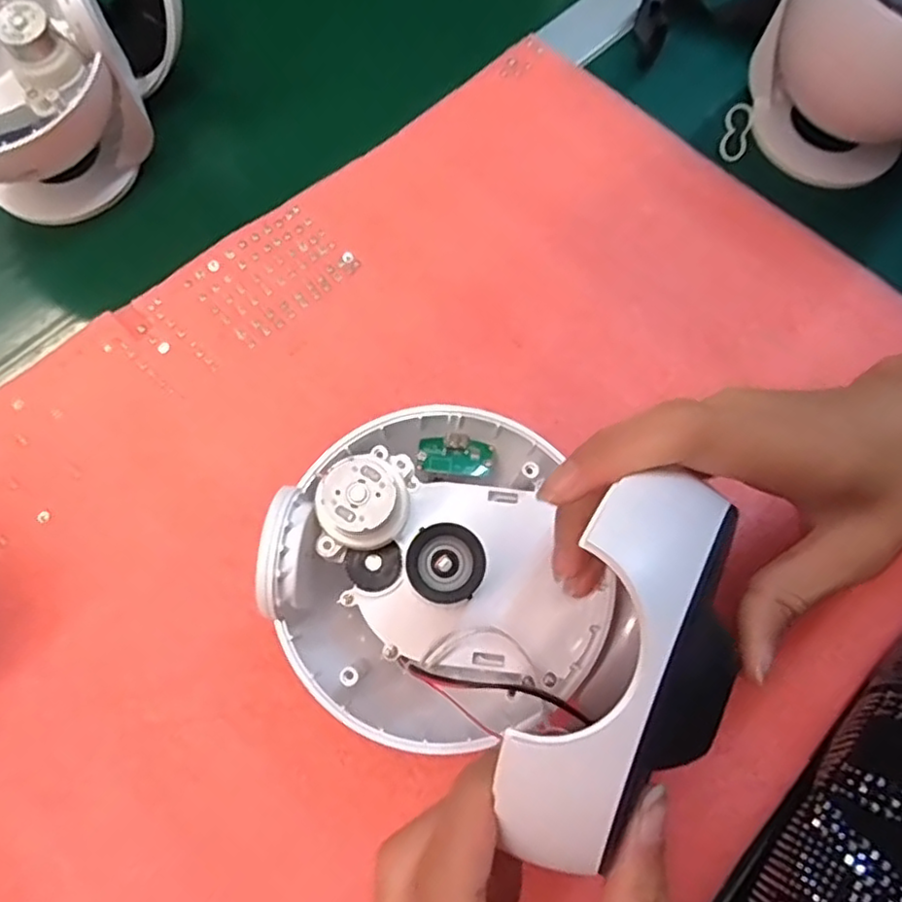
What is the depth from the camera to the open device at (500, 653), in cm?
20.2
